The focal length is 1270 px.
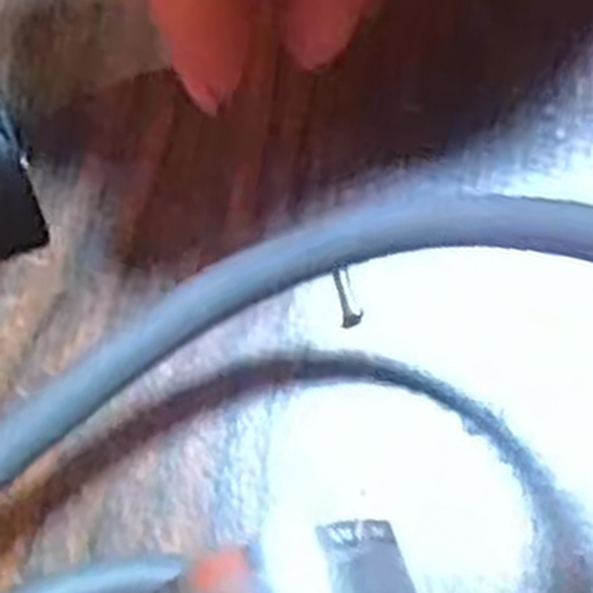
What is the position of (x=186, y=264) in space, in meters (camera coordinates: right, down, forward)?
(-0.016, -0.004, 0.181)

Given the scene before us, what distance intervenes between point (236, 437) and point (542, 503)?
42 mm

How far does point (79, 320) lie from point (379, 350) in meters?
0.042

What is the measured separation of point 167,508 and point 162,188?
4.7cm

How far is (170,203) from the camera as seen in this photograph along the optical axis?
0.184 metres

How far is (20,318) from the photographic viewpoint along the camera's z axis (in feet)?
0.582

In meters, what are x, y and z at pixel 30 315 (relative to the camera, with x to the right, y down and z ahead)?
(-0.038, 0.003, 0.178)

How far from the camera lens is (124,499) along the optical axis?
168 millimetres

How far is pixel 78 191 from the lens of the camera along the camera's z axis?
0.611 ft

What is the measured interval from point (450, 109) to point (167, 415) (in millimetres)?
63

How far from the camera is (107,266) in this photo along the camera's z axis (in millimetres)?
181

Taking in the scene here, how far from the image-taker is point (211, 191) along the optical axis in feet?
0.606

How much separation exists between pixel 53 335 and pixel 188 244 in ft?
0.076

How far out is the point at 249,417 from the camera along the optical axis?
0.173 metres

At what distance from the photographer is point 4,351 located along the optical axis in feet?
0.575

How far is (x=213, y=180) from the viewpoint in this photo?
0.185m

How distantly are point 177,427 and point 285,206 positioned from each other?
36 mm

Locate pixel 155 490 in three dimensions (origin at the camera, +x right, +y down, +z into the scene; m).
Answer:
(-0.019, 0.026, 0.169)
